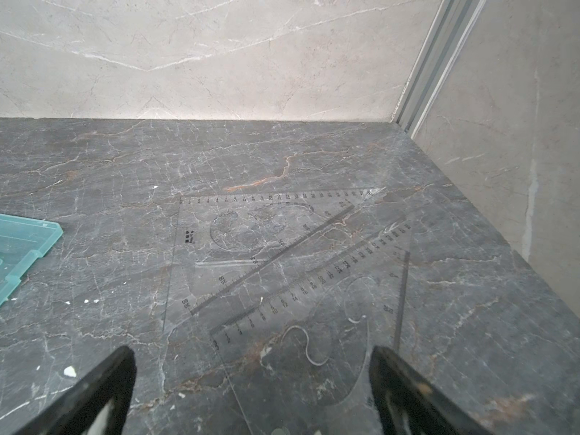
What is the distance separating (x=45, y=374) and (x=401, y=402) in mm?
202

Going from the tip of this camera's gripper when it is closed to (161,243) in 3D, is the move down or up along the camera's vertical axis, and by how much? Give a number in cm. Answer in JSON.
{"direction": "up", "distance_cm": 2.8}

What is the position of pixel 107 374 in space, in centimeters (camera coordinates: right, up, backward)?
(-5.8, -4.7, -7.0)

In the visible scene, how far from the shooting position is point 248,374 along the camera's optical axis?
161 mm

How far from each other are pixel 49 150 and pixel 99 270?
21.3 cm

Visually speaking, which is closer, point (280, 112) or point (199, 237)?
point (199, 237)

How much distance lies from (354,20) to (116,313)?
0.436 meters

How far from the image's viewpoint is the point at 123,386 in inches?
3.10

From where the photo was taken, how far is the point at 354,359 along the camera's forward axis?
0.181m

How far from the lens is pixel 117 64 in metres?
0.331

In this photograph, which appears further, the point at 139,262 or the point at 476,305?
the point at 476,305

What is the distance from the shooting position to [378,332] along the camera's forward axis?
19.8 cm

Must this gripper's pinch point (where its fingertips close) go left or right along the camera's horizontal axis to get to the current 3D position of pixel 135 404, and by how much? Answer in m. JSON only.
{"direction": "left", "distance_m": 0.083}

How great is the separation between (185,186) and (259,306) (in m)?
0.159

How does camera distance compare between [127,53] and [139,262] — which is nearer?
[139,262]

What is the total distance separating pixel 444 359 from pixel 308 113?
0.371 metres

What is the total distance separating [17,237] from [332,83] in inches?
17.33

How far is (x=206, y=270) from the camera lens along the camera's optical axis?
20.5 cm

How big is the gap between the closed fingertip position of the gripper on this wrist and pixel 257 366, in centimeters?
8.4

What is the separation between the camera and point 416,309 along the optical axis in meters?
0.218

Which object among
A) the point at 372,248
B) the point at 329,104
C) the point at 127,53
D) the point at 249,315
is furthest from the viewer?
the point at 329,104

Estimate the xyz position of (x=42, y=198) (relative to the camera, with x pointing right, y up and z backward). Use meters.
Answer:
(-0.262, 0.019, -0.225)

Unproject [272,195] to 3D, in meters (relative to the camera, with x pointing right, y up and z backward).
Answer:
(-0.023, 0.023, -0.282)

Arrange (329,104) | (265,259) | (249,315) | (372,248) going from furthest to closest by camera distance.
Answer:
1. (329,104)
2. (372,248)
3. (265,259)
4. (249,315)

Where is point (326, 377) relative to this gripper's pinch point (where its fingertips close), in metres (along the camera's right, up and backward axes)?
(0.036, -0.050, -0.075)

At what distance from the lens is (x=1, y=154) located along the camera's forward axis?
0.845ft

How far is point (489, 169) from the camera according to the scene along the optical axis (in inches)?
13.96
